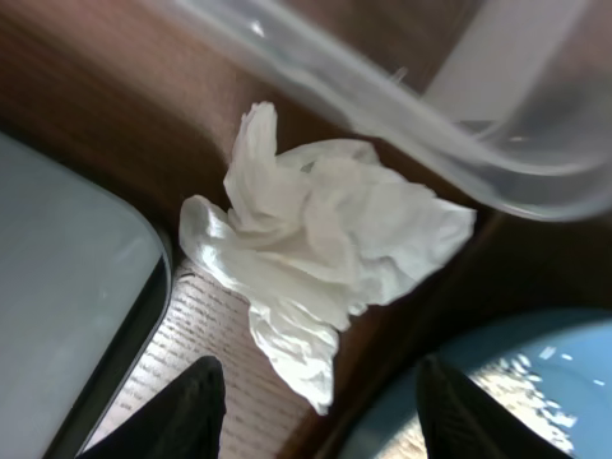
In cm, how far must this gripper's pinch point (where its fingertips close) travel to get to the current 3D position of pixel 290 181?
6.8

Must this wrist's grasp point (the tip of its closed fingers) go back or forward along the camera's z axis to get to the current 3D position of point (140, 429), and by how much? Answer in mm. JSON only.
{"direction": "back", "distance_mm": 32}

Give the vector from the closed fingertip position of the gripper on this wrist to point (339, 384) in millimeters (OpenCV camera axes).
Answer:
(11, 30, 74)

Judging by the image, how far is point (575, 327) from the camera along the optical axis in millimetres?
123

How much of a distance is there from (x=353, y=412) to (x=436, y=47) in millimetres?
146

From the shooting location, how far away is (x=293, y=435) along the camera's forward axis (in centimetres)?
17.3

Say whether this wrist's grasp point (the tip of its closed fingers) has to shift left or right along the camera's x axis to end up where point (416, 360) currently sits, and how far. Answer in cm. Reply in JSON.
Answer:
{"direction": "right", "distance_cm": 4.4}

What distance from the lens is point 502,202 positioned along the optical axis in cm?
16.2

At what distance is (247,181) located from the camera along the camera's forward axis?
14.1 cm

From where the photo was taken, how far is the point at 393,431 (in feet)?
0.434

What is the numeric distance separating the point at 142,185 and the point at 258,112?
4.7 centimetres

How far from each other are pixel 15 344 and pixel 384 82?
161 mm

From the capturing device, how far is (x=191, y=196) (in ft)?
0.481

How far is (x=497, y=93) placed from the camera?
0.501ft

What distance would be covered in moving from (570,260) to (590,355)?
43 mm

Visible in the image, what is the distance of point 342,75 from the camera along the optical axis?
0.144 m

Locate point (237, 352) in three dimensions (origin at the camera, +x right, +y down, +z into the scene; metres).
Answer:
(-0.026, 0.048, 0.162)

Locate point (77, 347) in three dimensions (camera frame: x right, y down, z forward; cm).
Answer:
(-8.3, 4.3, 15.3)

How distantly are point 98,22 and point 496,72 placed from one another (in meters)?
0.138

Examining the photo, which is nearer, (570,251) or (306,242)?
(306,242)

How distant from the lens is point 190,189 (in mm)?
146

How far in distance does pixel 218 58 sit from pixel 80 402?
13.6cm

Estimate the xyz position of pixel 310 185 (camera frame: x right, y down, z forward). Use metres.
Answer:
(0.002, -0.015, 0.141)

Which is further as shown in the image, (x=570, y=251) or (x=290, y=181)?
(x=570, y=251)

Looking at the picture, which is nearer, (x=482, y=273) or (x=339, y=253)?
(x=339, y=253)
